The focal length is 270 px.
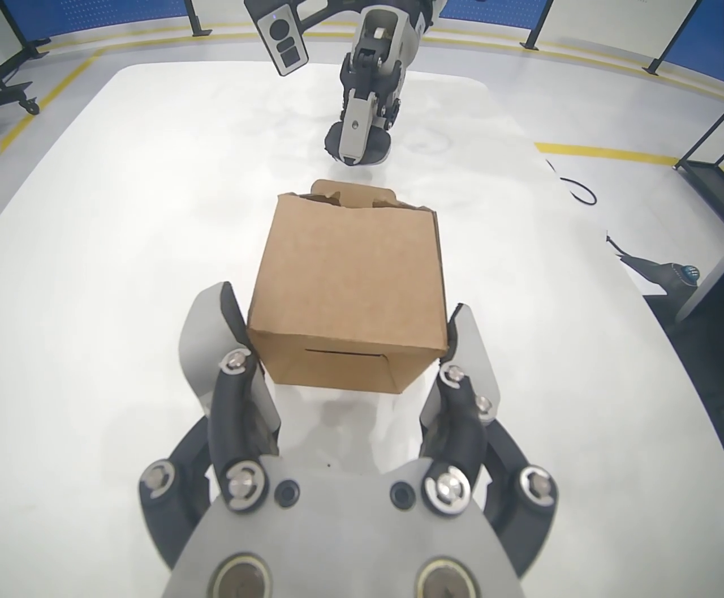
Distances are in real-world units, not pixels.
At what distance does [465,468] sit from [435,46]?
312.3 cm

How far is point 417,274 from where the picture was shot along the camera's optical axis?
0.111 m

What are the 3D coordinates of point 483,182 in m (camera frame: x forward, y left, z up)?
(0.296, -0.153, 0.135)

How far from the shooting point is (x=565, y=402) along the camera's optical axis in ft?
0.578

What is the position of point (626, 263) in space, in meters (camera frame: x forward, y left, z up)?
(0.582, -0.646, 0.094)

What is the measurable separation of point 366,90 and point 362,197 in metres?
0.135

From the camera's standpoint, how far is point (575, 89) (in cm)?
186.7

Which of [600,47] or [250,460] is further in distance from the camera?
[600,47]

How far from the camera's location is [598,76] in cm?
204.4

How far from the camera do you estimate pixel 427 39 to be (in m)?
2.219

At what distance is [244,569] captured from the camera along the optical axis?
0.048 metres

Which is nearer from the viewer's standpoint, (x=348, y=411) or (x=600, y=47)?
(x=348, y=411)

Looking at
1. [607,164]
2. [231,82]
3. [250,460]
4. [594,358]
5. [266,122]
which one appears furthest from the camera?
[607,164]

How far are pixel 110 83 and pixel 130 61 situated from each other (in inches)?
97.51

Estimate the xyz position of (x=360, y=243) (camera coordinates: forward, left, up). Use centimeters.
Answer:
(11.8, -0.6, 2.6)

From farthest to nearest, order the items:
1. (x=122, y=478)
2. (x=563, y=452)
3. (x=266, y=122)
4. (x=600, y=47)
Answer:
(x=600, y=47)
(x=266, y=122)
(x=563, y=452)
(x=122, y=478)

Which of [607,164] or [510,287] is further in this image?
[607,164]

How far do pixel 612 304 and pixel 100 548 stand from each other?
0.387 m

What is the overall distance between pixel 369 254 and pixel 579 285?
0.754 feet

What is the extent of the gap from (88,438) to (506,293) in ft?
0.984

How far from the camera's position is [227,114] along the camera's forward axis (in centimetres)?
32.3

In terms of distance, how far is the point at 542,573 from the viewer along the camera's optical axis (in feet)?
0.413

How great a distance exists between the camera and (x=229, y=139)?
0.296 m
